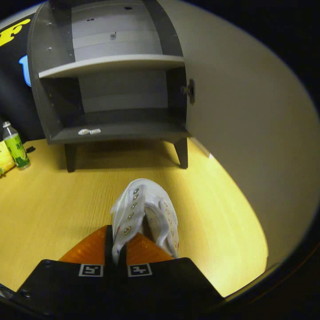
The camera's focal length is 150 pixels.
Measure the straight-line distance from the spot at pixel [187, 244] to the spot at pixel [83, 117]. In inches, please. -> About 20.3 in.
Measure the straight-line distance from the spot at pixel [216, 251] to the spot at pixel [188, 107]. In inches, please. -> About 12.4 in.
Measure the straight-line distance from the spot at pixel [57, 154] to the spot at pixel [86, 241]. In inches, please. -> About 19.3 in.
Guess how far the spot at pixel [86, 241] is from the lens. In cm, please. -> I'd estimate 9.0 cm.
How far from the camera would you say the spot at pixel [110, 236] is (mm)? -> Around 107 mm.
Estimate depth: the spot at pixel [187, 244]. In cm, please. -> Somewhere near 20.4 cm.
